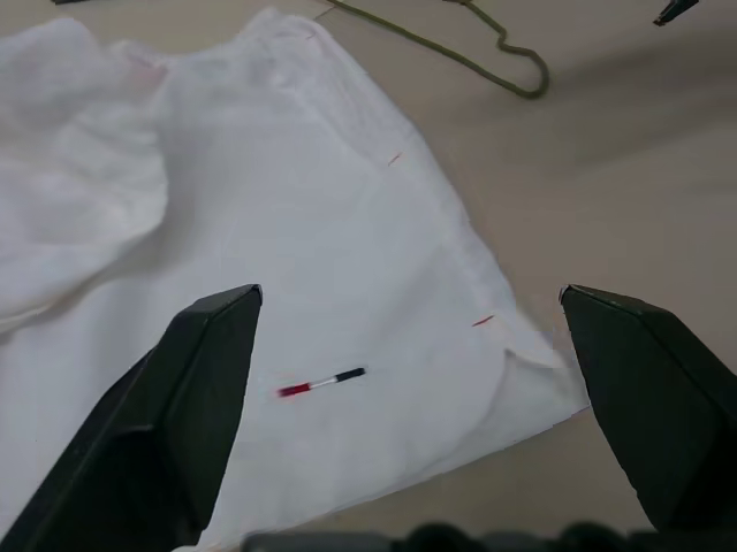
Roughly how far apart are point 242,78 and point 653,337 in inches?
13.42

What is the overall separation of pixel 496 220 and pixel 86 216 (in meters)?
0.214

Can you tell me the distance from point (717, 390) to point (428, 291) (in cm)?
14.1

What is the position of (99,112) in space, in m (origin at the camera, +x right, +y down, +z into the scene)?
(-0.186, -0.115, 0.310)

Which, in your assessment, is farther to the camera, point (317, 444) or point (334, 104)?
point (334, 104)

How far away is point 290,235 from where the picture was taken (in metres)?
0.216

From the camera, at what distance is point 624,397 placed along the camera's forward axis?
0.079m

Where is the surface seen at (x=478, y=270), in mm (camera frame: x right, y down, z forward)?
(50, -3, 205)

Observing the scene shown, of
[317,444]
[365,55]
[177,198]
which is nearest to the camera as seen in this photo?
[317,444]

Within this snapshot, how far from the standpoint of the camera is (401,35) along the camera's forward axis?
383 millimetres

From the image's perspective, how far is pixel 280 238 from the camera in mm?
214

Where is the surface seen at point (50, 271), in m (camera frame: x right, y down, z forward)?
(-0.151, -0.002, 0.212)

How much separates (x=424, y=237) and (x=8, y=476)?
0.184 meters

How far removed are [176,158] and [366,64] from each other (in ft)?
0.575

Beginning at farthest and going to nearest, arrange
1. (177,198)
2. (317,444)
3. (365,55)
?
(365,55) > (177,198) > (317,444)

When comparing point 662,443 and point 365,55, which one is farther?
point 365,55

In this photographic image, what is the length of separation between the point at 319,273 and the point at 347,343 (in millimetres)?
36

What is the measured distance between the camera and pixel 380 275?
205 millimetres

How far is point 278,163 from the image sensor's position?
0.258m

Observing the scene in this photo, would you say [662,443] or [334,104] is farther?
[334,104]

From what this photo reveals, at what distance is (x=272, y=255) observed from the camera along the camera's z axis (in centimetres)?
20.8

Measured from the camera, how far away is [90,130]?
0.963 ft

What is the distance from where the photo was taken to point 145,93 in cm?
32.9
